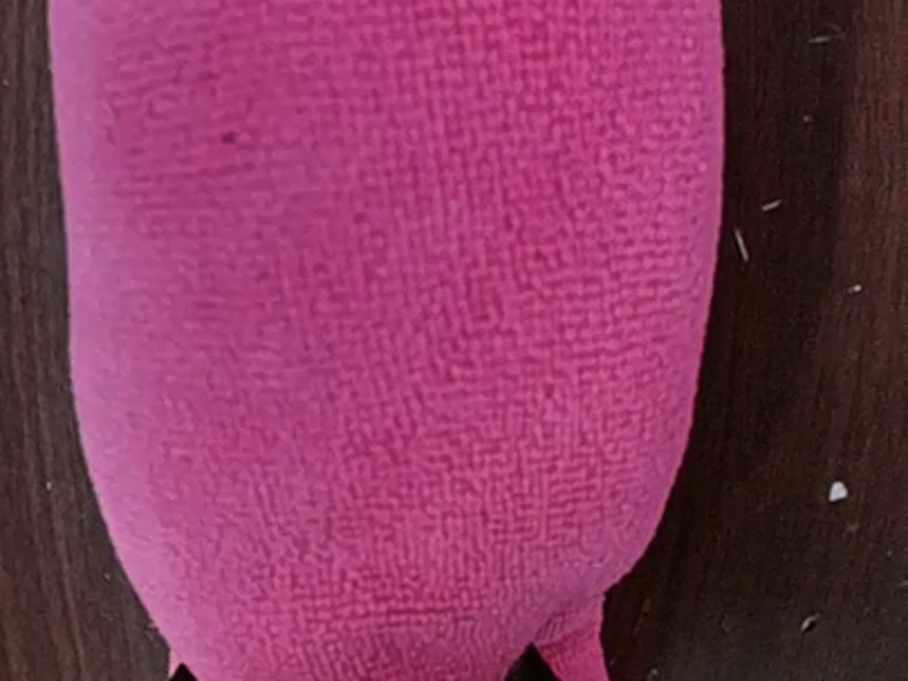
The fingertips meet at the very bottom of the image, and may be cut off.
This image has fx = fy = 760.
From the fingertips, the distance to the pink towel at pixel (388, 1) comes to 8.2 cm.
